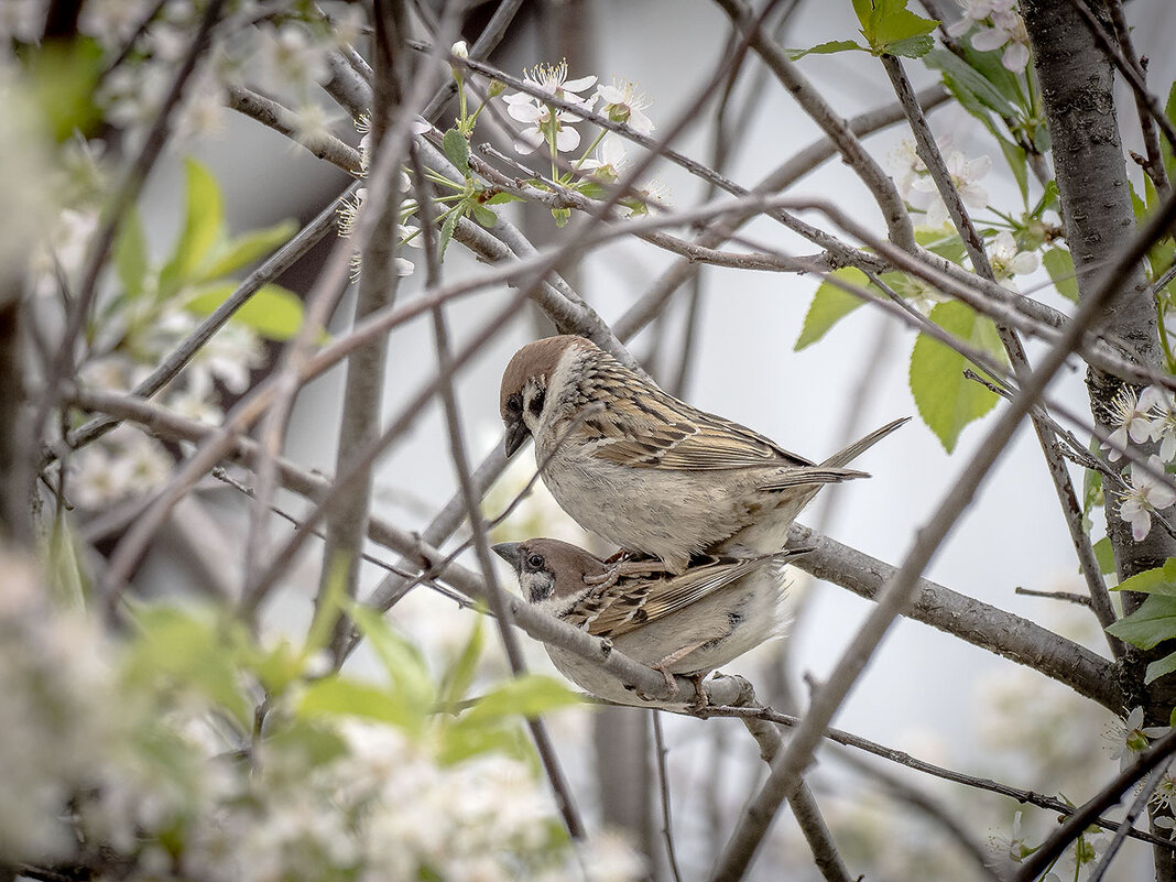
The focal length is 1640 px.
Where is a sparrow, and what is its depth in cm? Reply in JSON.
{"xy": [654, 459], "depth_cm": 59.0}
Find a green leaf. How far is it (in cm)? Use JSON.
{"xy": [948, 370], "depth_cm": 51.5}
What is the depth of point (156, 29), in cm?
32.5
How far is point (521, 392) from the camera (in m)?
0.623
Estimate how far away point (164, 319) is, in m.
0.334
